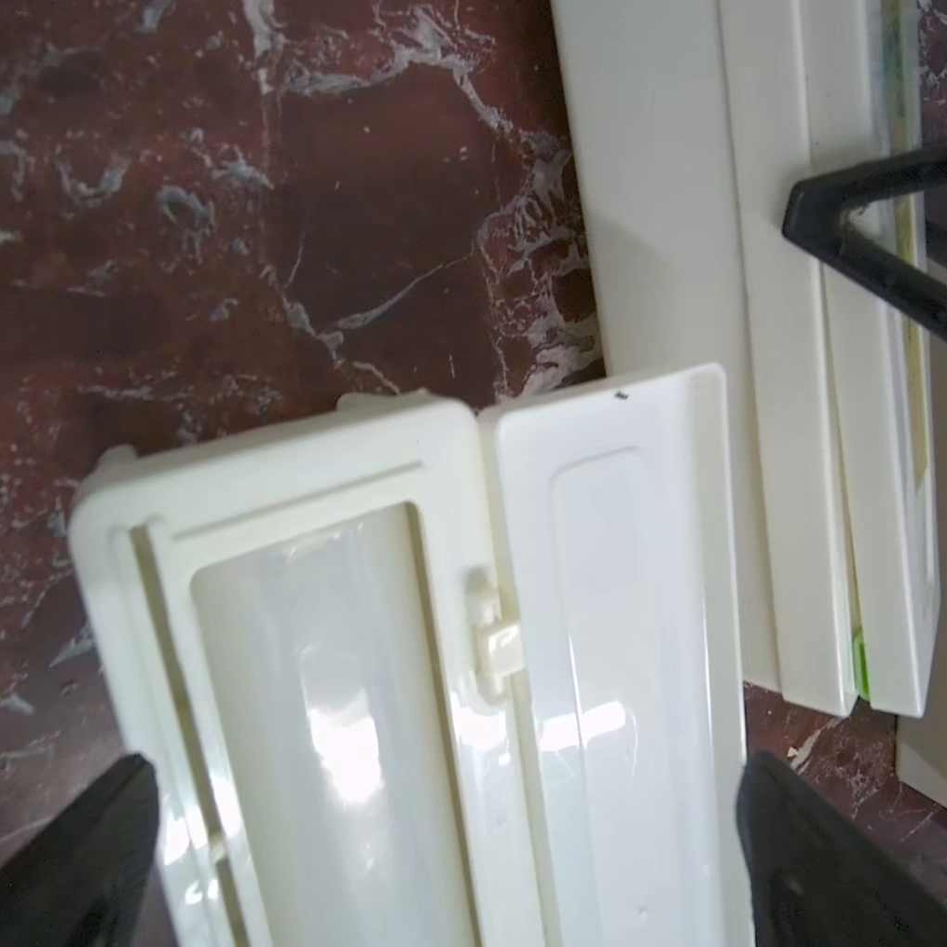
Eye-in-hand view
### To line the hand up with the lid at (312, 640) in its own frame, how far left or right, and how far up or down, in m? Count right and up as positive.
[-0.033, -0.029]

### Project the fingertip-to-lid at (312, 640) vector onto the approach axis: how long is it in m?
0.055

